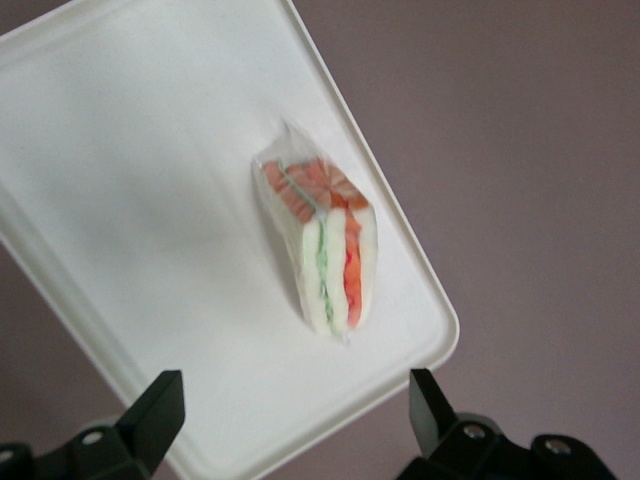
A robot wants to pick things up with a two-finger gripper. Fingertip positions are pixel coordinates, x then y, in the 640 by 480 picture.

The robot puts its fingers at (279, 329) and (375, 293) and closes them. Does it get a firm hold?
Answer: No

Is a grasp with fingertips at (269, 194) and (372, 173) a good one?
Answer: No

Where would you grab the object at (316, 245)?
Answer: [[281, 274], [389, 236]]

